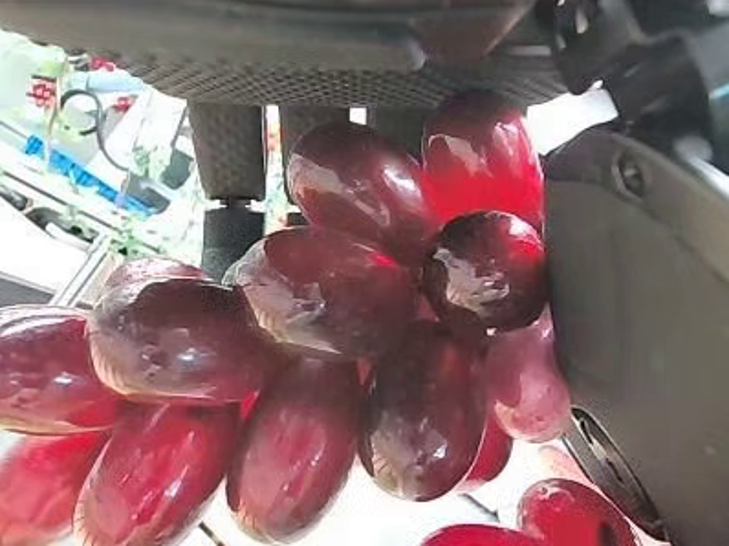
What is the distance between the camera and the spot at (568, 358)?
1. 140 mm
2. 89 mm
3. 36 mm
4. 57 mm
2
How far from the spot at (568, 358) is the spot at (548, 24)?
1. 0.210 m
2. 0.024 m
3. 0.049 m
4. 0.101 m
3
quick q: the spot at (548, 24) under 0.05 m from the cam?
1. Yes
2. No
2
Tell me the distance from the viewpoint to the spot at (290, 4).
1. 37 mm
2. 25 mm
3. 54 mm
3
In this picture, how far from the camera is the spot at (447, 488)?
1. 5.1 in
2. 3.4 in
2
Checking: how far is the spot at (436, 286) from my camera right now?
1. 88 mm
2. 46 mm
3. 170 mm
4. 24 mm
1
